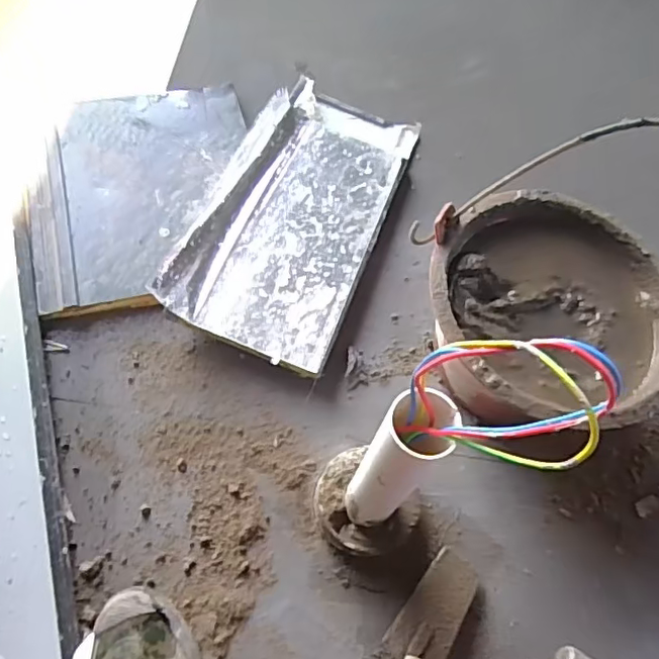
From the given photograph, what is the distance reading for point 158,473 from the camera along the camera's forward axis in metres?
0.685

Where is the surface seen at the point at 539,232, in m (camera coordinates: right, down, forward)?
(0.255, -0.118, 0.719)

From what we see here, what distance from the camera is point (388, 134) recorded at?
3.027 ft

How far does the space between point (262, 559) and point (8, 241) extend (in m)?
0.523

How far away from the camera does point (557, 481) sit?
0.718m

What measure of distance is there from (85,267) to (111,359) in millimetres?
127

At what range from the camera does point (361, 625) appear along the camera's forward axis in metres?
0.628

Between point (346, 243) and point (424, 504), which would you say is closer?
point (424, 504)

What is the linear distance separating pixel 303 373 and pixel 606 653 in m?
0.451

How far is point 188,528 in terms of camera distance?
2.168ft

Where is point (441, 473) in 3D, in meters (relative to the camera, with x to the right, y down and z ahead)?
(0.133, 0.171, 0.702)

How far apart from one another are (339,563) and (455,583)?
12.6 cm

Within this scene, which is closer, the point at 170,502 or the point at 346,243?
the point at 170,502

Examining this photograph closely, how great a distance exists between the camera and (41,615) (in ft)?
1.943

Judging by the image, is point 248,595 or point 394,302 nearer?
point 248,595

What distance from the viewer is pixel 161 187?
2.714 ft

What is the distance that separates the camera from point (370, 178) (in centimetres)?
85.8

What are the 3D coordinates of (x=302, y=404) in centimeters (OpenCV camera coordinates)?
(-3.3, 9.2, 72.0)

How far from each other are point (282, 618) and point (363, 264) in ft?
1.440

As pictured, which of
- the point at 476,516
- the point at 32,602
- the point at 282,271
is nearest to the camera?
the point at 32,602

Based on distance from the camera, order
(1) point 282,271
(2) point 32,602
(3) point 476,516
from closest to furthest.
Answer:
(2) point 32,602
(3) point 476,516
(1) point 282,271

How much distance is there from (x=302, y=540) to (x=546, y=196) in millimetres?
492

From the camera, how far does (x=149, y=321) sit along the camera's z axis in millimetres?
768
